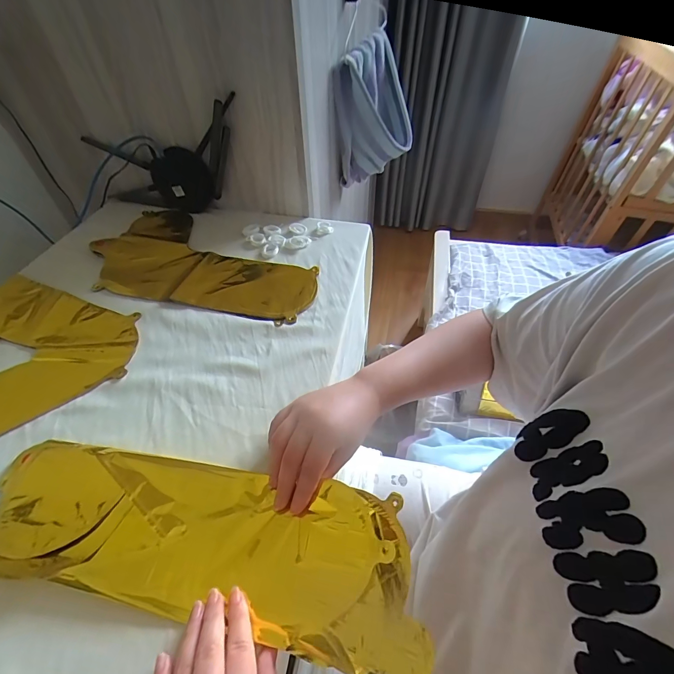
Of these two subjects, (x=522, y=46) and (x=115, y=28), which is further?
(x=522, y=46)

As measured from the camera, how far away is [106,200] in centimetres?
73.8

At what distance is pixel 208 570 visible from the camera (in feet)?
1.002

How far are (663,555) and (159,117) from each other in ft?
2.669

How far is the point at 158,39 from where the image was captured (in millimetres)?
520

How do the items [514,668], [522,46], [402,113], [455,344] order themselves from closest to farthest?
[514,668], [455,344], [402,113], [522,46]

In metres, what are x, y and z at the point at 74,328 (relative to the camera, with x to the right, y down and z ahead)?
(-0.369, -0.012, 0.493)

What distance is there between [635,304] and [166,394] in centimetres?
46.2

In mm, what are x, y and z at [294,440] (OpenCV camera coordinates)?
(-41, 99, 336)

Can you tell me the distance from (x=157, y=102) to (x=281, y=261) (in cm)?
33.8

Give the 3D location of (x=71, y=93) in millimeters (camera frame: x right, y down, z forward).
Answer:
(-462, -424, 610)

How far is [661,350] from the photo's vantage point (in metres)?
0.217

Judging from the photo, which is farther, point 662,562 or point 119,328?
point 119,328

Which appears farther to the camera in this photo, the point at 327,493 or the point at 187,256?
the point at 187,256

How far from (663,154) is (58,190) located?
1750mm

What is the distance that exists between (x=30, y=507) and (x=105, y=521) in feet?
0.277

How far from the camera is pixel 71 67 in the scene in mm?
582

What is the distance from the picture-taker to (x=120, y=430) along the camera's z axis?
1.294ft

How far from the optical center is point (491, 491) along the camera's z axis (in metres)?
0.326

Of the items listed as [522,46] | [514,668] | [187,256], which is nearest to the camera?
[514,668]

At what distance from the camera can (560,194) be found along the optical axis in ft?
6.064

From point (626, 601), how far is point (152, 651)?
1.083 ft

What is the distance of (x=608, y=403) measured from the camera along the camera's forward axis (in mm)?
240
